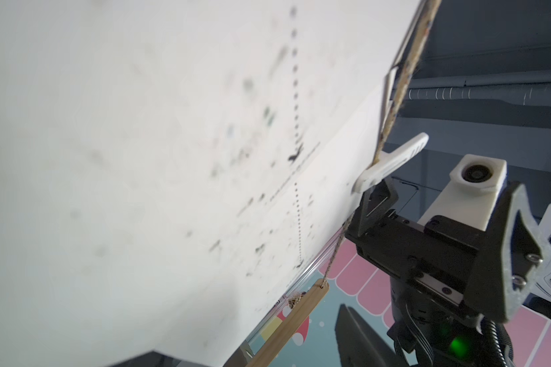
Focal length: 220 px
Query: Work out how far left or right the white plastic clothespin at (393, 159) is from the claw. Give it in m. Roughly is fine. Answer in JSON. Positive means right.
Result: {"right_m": 0.09}
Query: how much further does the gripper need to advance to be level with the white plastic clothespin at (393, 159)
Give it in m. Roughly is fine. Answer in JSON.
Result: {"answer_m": 0.07}
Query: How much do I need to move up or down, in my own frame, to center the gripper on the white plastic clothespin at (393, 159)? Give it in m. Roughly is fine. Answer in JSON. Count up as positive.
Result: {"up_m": 0.04}
